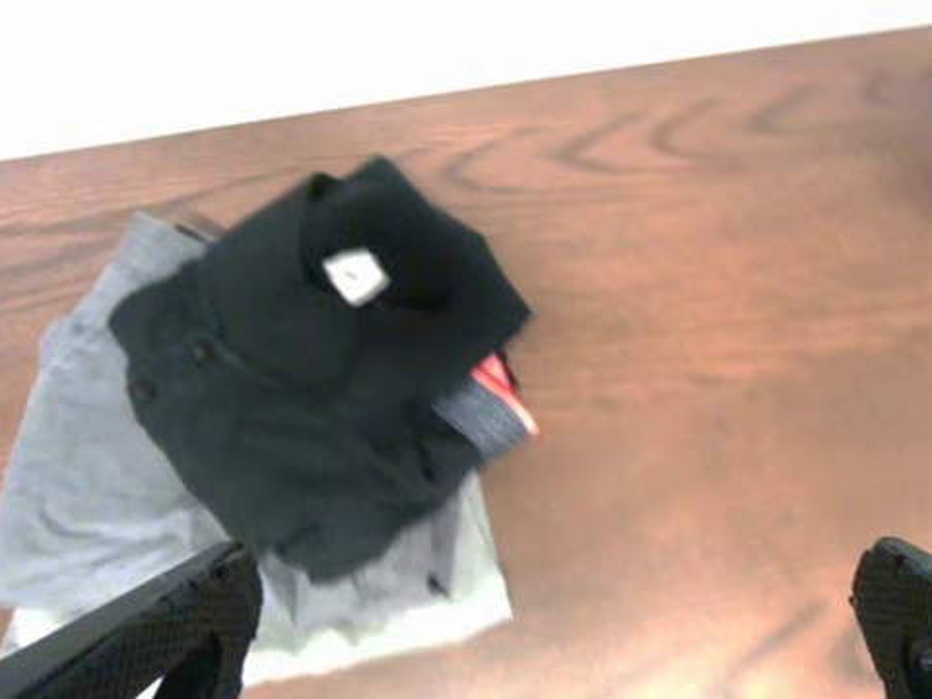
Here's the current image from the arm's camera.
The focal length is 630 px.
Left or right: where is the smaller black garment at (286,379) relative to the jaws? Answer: Left.
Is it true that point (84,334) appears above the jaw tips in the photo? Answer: Yes.
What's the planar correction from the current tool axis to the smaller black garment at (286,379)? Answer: 6.1 in left, then 3.9 in down.
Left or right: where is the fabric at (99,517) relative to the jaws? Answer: Left.
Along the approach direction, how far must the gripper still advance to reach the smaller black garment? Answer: About 9.5 in.
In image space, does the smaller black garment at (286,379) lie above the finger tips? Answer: Yes.
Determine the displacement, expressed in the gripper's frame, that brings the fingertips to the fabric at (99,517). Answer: 10.7 in left, then 7.0 in down, then 8.5 in forward.
